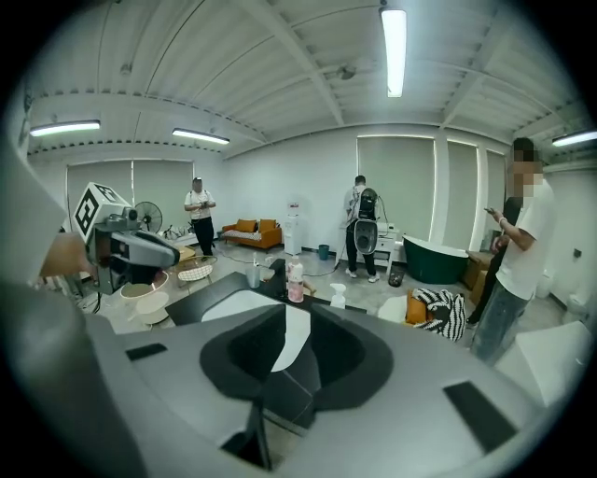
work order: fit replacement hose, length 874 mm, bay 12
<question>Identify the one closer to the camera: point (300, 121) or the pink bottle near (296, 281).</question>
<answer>pink bottle near (296, 281)</answer>
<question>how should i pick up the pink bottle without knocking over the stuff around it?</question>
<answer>grip its sides gently, lift straight up</answer>
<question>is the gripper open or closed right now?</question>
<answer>hard to tell from this view</answer>
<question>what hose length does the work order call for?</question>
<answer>874 mm</answer>
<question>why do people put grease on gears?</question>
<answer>it cuts down friction and wear so the gears run smoothly and last longer.</answer>
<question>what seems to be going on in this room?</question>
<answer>people testing or recording with gripper devices</answer>
